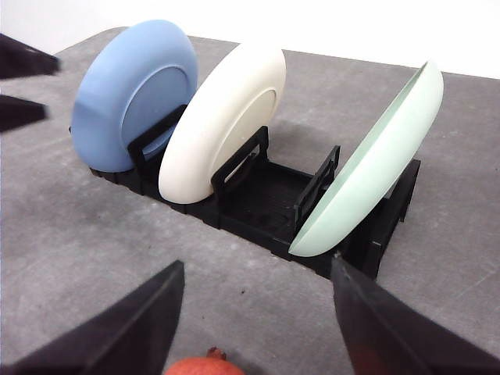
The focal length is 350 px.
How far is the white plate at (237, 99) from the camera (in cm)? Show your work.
Physical span ~ 18.3 cm
Edges: (161, 194), (279, 49)
Span in the image = sqrt((279 - 161)**2 + (194 - 49)**2) = 187 px
Depth = focal length * physical span / span in the image = 350 * 18.3 / 187 = 34.3 cm
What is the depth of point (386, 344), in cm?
8.2
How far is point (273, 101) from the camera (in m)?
0.40
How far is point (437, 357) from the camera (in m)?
0.07
